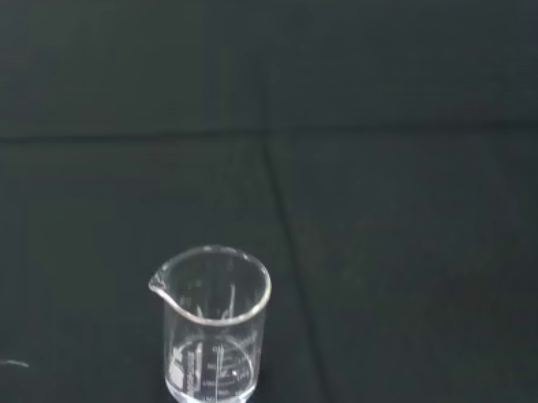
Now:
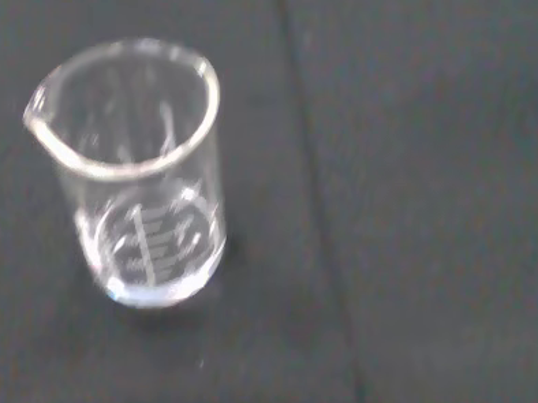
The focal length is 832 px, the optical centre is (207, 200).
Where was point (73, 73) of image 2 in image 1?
[179, 260]
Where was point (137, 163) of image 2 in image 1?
[214, 319]
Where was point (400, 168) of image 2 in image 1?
[369, 331]
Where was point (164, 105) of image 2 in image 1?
[232, 286]
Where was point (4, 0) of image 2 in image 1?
[90, 200]
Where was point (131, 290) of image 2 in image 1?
[199, 402]
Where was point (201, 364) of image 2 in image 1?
out of view
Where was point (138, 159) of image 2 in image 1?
[213, 316]
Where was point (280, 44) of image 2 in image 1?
[285, 243]
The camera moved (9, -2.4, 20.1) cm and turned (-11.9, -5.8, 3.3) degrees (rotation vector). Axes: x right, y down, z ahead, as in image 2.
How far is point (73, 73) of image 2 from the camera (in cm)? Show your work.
Match in image 1: (179, 260)
Lens distortion: small
Corrected for the turn = (179, 260) rotated by (11.9, 5.8, -3.3) degrees = (262, 85)
Parallax in x = 262 - 73 = 189 px
Pixels from centre = 262 - 207 = 55 px
Depth = (focal length × move right - pixels from centre × move ahead) / parallax = (832 × 9 - 55 × 20.1) / 189 = (7488 - 1105.5) / 189 = 6382.5 / 189 = 33.8 cm
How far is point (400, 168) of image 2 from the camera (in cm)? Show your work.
Match in image 1: (369, 331)
Lens distortion: small
Corrected for the turn = (369, 331) rotated by (11.9, 5.8, -3.3) degrees = (459, 146)
Parallax in x = 459 - 400 = 59 px
Pixels from centre = 459 - 207 = 252 px
Depth = (focal length × move right - pixels from centre × move ahead) / parallax = (832 × 9 - 252 × 20.1) / 59 = (7488 - 5065.2) / 59 = 2422.8 / 59 = 41.1 cm
